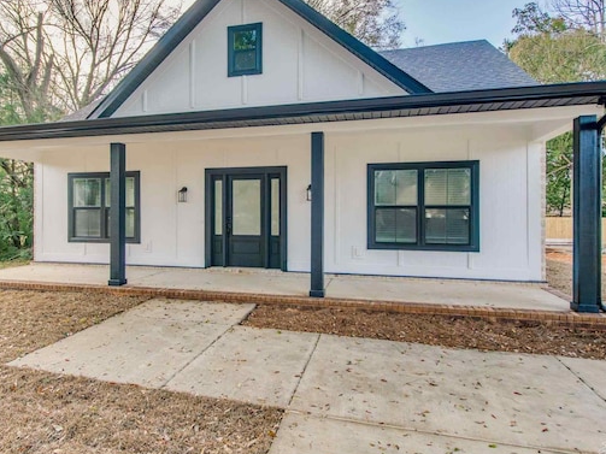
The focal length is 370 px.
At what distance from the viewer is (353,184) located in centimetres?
696

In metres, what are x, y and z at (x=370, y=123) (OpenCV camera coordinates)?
(0.95, -1.49, 5.30)

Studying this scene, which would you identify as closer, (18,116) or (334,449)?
(334,449)

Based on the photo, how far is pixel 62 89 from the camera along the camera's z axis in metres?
13.6

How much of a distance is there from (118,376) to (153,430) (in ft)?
3.24

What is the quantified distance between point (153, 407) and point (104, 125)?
4.61 meters

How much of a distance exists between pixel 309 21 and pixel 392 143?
2.59 m

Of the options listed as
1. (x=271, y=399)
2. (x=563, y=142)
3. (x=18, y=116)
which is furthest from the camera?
(x=563, y=142)

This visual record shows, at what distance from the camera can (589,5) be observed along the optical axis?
16.3 metres

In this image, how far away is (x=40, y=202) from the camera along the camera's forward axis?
8232 millimetres

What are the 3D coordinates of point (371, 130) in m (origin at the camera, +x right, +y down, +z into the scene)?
(1.00, -1.43, 5.49)

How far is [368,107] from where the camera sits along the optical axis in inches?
188

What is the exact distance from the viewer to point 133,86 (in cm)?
697

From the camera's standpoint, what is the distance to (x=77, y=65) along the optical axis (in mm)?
13713

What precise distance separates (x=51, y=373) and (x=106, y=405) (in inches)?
35.4

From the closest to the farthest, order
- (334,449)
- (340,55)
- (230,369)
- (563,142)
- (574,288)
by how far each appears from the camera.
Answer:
(334,449), (230,369), (574,288), (340,55), (563,142)

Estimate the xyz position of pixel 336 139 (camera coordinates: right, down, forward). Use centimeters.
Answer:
(62, -165, 692)

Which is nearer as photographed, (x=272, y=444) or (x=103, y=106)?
(x=272, y=444)

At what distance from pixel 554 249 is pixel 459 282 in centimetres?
913

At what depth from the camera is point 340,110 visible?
15.8 ft

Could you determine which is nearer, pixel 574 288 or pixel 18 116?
pixel 574 288

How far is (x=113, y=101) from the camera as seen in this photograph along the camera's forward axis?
696cm

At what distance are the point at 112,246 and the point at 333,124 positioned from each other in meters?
4.14
